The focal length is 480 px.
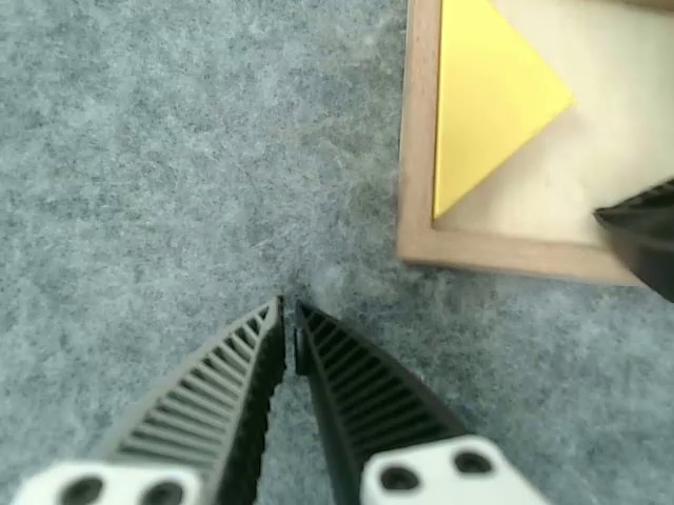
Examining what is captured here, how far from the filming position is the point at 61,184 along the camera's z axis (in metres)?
0.16

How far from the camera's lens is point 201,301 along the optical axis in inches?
6.13

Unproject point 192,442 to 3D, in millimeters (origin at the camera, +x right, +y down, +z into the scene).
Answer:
(-23, 33, 82)

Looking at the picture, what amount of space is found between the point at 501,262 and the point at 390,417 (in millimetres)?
78

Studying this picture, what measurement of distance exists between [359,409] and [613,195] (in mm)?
129

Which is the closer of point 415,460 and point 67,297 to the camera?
point 415,460

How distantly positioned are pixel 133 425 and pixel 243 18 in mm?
138

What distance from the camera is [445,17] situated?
154 millimetres

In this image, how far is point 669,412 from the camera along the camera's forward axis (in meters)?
0.15

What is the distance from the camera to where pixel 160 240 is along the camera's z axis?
0.514ft

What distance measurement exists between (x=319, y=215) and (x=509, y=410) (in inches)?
3.42

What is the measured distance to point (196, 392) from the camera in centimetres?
9.5

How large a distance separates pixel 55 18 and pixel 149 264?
0.09 meters

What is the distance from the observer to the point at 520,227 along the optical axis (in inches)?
6.35

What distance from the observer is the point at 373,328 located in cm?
15.6

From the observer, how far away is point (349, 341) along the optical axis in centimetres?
11.1

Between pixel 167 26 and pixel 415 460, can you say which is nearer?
pixel 415 460

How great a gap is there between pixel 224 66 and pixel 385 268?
3.48 inches

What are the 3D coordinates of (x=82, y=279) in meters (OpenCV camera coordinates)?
(-0.077, 0.010, 0.153)

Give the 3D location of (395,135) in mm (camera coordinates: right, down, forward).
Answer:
(24, -39, 168)

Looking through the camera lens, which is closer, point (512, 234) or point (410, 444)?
point (410, 444)
